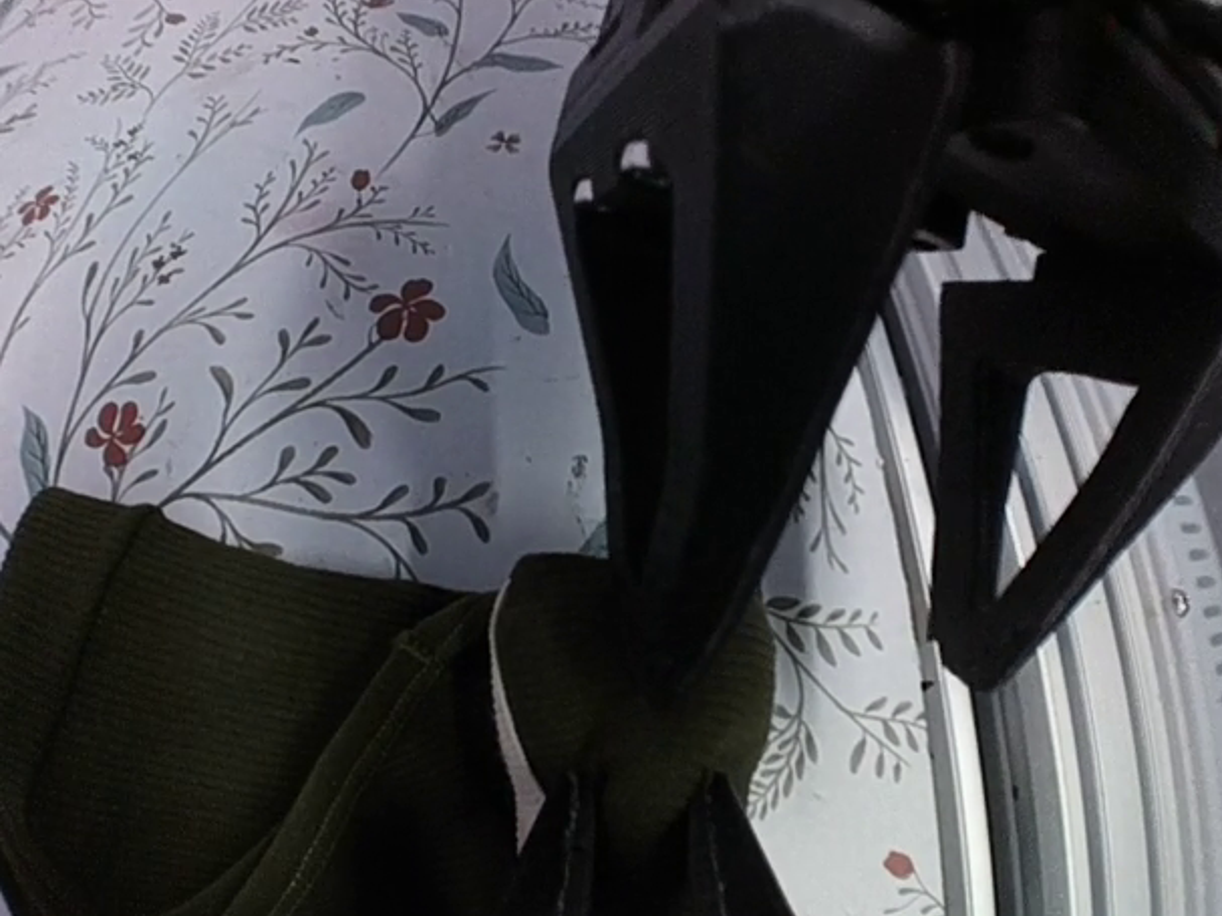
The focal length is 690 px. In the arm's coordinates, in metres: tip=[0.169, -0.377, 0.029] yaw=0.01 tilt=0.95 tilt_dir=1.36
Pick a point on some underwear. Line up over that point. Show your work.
Underwear: pixel (262, 749)
Where the gripper would land: (641, 801)
Gap right in the picture ≈ -0.060 m
Gap up in the picture ≈ 0.004 m
Picture right, in the arm's axes = (cos(yaw), sin(yaw)) = (cos(0.01), sin(0.01)) = (1.000, 0.010)
Picture up, in the arm's axes = (-sin(yaw), cos(yaw)) = (-0.010, 1.000)
Move = gap right × picture right + gap up × picture up = -0.060 × (1.000, 0.010) + 0.004 × (-0.010, 1.000) = (-0.060, 0.003) m
Target = tip + move = (0.169, -0.377) + (-0.060, 0.003) = (0.109, -0.374) m
Distance to move = √((-0.060)² + 0.003²) = 0.060 m
Lined up to begin with (within 0.02 m)? 0.060 ≥ 0.02, so no
